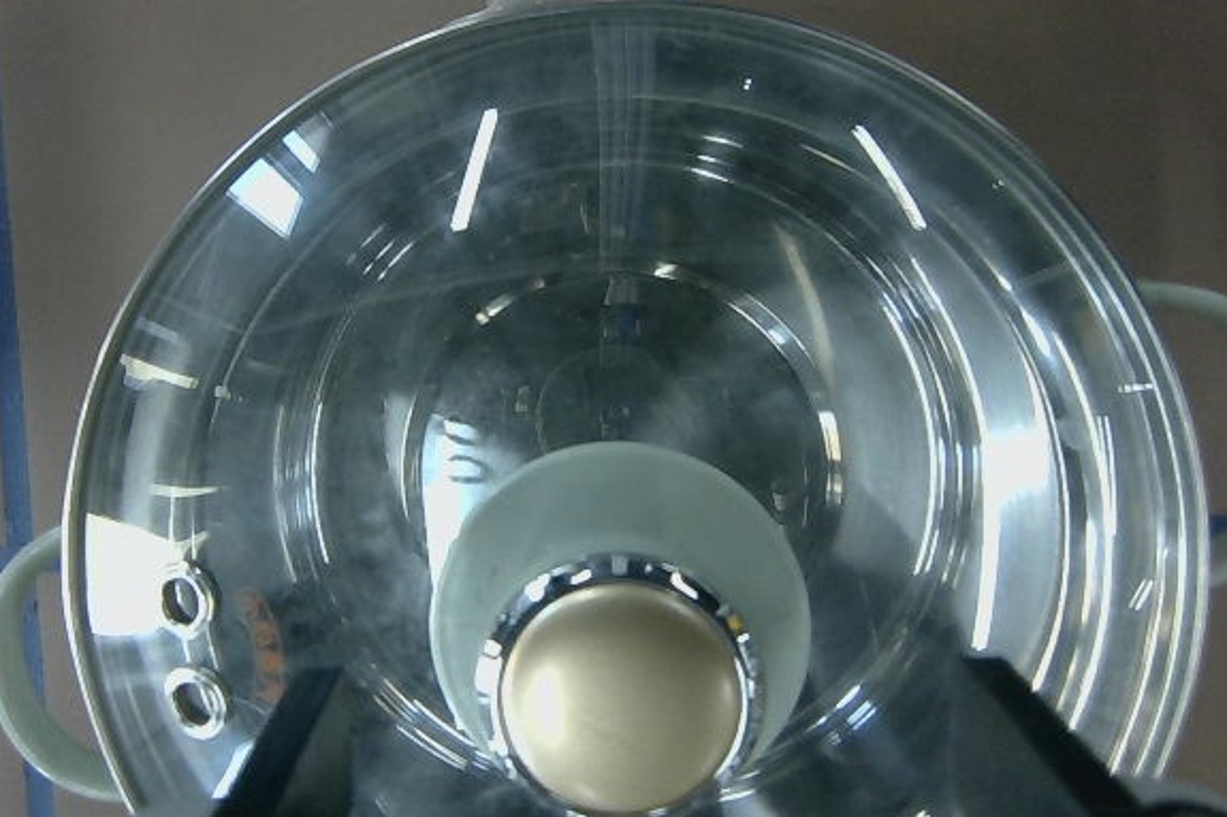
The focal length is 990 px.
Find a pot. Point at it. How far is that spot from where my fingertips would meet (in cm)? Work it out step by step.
Where the fingertips would meet: pixel (643, 684), depth ≈ 16.0 cm
Pot: pixel (632, 378), depth ≈ 28.8 cm
Ahead = object depth - fingertip depth = 28.8 - 16.0 = 12.8 cm
Right of the fingertips ≈ 0.6 cm
Down from the fingertips ≈ -4.1 cm
Total distance = sqrt(ahead^2 + right^2 + down^2) = sqrt(12.8^2 + 0.6^2 + (-4.1)^2) = 13.5 cm
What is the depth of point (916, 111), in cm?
20.3
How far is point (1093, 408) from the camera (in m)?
0.21
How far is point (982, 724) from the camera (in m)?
0.13
